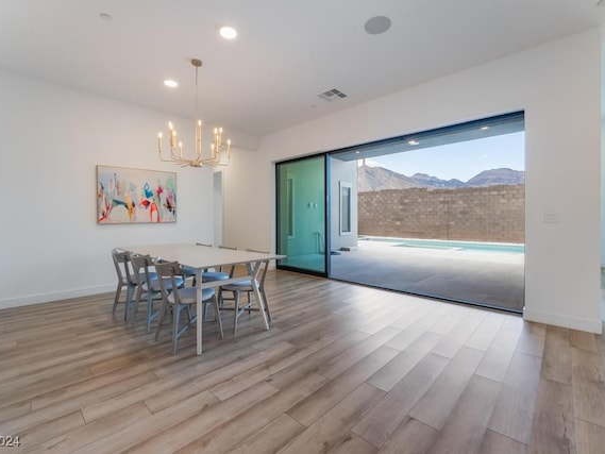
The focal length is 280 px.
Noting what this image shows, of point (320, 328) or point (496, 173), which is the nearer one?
point (320, 328)

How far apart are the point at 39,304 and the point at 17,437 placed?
10.0ft

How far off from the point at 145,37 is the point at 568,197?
15.5ft

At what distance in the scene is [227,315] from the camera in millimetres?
3426

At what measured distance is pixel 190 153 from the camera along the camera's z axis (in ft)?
17.5

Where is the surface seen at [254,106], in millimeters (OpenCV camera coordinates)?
(-823, -2054, 4766)

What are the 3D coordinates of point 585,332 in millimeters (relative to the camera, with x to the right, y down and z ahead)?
(2834, 1056, 2828)

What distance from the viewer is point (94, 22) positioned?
8.78ft

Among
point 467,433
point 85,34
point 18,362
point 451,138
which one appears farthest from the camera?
point 451,138

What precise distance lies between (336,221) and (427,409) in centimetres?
793

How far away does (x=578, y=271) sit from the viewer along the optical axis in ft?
9.54

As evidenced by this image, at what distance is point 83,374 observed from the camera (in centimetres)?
208

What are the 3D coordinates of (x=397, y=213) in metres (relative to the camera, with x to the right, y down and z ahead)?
(4.18, -0.61, 12.42)

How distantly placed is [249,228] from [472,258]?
609cm

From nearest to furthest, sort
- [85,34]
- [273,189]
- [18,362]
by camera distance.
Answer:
1. [18,362]
2. [85,34]
3. [273,189]

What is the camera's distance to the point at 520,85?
3206 mm

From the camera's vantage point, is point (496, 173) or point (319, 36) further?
point (496, 173)

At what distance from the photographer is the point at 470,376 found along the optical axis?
206 centimetres

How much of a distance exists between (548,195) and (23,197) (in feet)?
21.2

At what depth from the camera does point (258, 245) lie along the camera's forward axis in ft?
21.8

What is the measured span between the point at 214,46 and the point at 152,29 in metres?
0.60

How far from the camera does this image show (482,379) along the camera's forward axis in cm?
204

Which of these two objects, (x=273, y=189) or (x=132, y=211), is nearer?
(x=132, y=211)
